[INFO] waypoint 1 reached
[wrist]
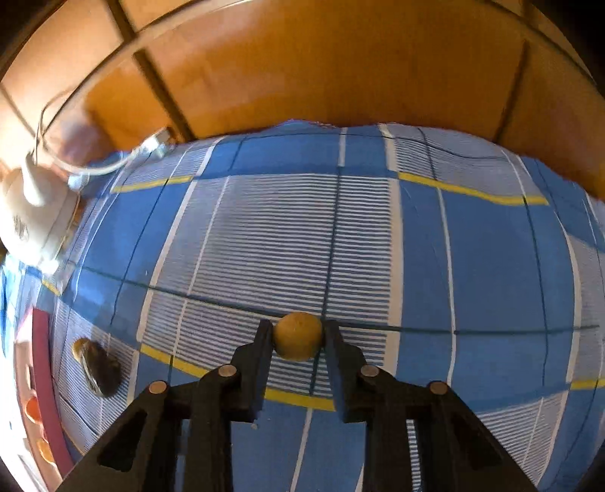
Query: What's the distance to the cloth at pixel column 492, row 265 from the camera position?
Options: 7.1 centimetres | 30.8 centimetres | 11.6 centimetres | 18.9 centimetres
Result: 11.6 centimetres
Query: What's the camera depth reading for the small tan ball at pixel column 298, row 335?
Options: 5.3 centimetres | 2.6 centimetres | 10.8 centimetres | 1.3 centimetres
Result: 10.8 centimetres
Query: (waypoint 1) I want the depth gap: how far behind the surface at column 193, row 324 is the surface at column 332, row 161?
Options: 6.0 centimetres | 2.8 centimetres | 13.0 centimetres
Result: 2.8 centimetres
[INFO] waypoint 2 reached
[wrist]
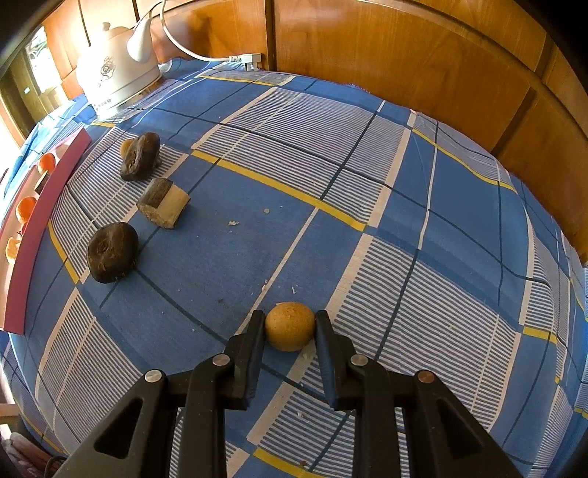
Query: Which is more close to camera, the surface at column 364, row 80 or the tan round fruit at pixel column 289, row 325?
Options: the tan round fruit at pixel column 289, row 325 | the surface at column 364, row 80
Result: the tan round fruit at pixel column 289, row 325
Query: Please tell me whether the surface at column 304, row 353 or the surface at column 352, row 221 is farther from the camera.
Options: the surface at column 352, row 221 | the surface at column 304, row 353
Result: the surface at column 352, row 221
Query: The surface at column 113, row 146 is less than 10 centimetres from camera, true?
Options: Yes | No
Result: No
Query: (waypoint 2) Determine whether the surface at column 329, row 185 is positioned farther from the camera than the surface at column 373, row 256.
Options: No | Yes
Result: Yes
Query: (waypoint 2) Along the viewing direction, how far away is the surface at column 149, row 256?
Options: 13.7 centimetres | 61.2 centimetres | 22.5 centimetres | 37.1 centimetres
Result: 13.7 centimetres
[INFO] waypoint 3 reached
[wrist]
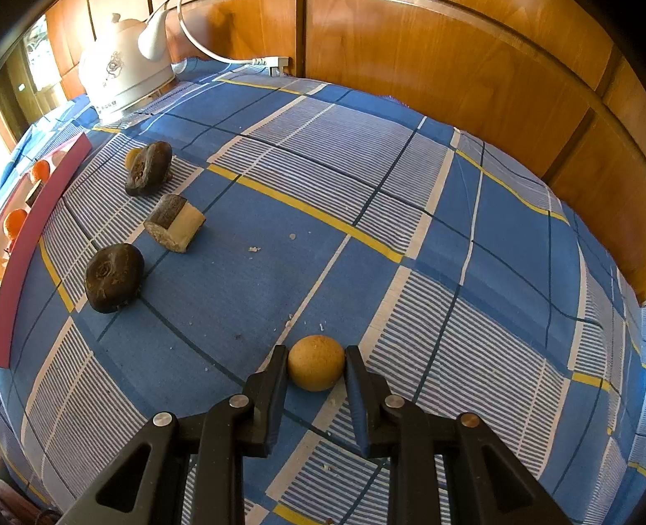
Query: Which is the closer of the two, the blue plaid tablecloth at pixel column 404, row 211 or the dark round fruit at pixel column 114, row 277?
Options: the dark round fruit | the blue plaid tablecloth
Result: the dark round fruit
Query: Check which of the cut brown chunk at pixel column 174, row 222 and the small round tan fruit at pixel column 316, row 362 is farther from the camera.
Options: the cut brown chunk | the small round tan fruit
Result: the cut brown chunk
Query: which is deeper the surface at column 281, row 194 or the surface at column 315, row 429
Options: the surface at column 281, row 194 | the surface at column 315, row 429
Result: the surface at column 281, row 194
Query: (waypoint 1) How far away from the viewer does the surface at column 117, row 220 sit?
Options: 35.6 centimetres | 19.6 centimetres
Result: 19.6 centimetres
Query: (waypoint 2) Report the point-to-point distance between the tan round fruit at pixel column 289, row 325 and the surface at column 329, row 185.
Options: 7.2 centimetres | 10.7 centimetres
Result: 10.7 centimetres
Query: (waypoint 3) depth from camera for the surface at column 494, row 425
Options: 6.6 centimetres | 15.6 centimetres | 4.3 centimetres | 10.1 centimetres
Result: 10.1 centimetres
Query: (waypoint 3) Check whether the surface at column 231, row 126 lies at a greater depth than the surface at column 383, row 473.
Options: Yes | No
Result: Yes
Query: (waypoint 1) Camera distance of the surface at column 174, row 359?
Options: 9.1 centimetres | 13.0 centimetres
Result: 13.0 centimetres
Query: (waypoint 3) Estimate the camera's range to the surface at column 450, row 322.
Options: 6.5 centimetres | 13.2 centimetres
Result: 13.2 centimetres
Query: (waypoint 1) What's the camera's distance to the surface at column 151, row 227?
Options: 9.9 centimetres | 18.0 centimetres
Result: 18.0 centimetres
